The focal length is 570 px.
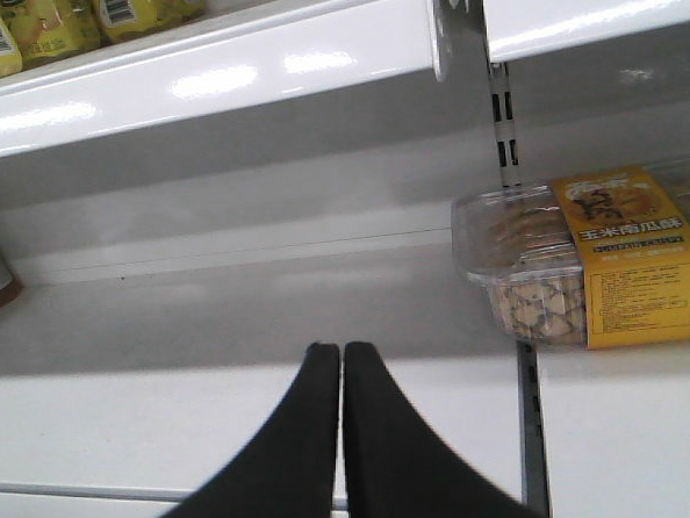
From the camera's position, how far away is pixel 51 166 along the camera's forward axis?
2.530 ft

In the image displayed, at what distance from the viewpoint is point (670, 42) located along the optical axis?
0.499 metres

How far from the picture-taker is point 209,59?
24.0 cm

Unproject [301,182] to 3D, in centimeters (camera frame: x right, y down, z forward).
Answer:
(-5.1, -8.9, 67.0)

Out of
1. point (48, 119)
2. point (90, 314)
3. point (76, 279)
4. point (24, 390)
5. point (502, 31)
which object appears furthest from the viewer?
point (76, 279)

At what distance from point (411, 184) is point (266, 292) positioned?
0.212 metres

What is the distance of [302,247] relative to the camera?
2.360ft

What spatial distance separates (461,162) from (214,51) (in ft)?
1.331

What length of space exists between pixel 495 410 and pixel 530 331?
0.234ft

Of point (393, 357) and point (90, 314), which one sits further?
point (90, 314)

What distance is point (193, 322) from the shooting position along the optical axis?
26.03 inches

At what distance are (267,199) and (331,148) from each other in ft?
0.368

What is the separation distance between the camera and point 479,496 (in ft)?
0.220

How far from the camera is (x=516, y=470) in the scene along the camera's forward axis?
375 mm

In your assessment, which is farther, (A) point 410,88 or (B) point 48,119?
(A) point 410,88

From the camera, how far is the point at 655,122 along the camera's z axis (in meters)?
0.535

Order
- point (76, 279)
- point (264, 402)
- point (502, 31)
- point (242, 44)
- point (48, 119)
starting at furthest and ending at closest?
point (76, 279), point (264, 402), point (48, 119), point (242, 44), point (502, 31)

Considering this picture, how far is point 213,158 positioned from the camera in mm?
689

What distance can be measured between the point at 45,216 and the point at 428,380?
0.629m

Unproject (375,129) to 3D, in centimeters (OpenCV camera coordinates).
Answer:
(3.3, -13.9, 61.1)

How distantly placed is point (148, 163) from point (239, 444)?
0.408 m

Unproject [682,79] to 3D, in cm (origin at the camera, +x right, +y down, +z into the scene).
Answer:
(30.0, -16.0, 51.1)
